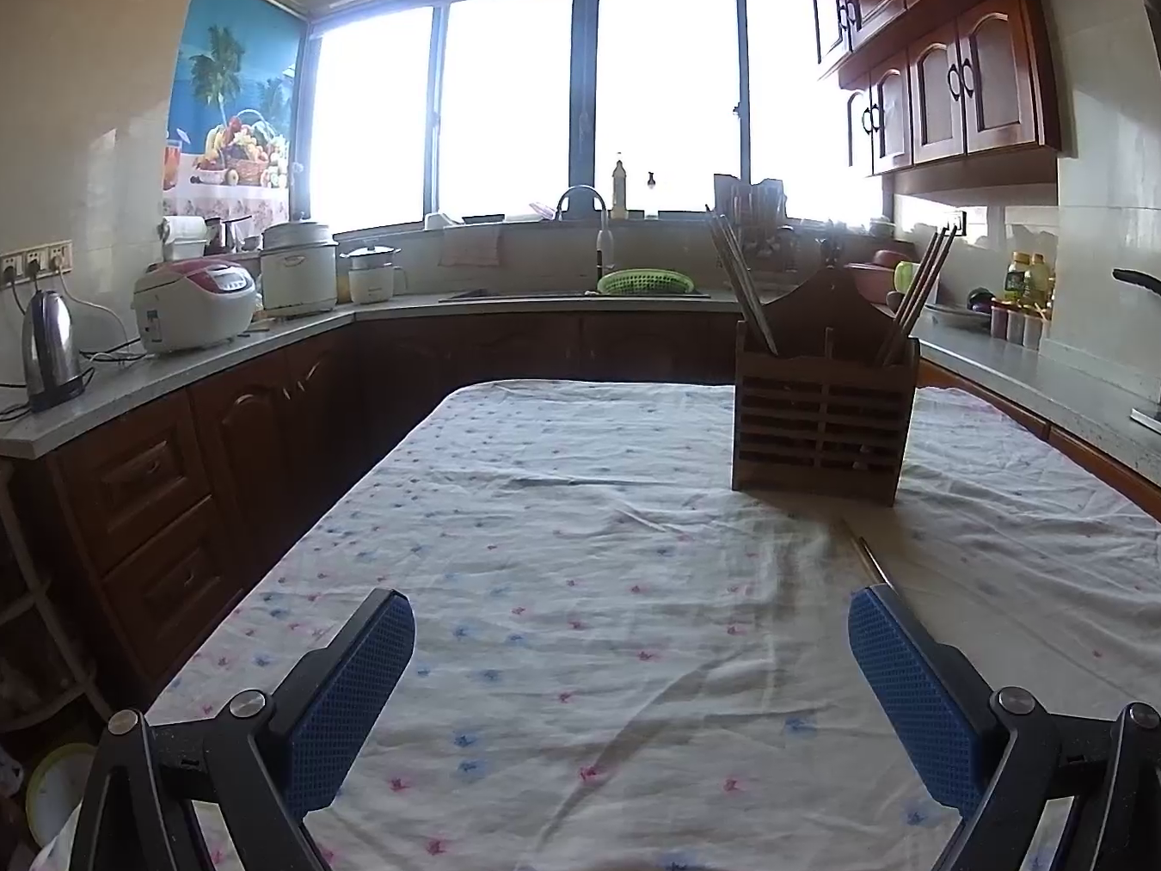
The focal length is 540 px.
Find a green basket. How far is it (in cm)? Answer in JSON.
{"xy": [631, 282], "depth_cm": 167.3}
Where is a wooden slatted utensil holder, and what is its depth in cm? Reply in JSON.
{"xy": [822, 421], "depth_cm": 44.3}
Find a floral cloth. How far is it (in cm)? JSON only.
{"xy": [631, 747], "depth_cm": 22.1}
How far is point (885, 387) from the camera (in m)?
0.41
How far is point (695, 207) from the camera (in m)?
2.11
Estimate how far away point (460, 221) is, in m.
2.12
